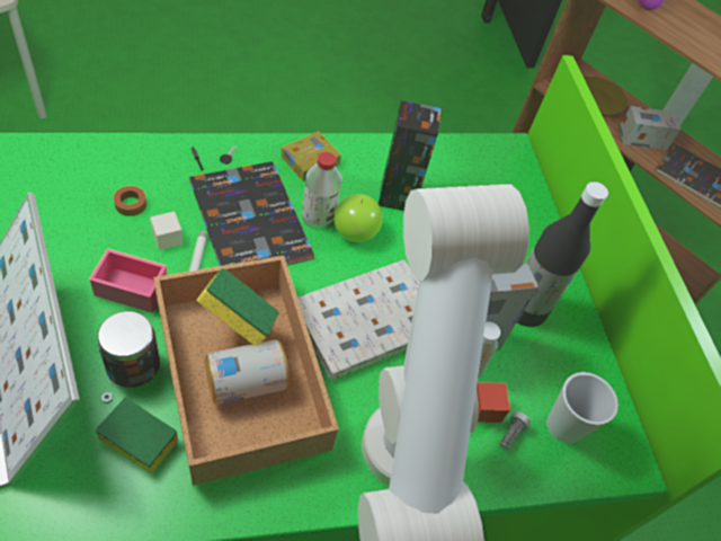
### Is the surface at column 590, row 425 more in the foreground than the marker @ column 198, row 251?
Yes

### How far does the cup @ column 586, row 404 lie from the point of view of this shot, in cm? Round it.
108 cm

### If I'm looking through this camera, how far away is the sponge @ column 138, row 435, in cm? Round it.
96 cm

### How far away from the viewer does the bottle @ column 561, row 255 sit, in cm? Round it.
105 cm

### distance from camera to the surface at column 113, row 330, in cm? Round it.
98 cm

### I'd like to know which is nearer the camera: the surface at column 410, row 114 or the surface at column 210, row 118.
The surface at column 410, row 114

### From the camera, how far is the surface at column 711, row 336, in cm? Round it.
231 cm

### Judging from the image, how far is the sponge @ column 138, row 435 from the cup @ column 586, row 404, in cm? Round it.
66 cm

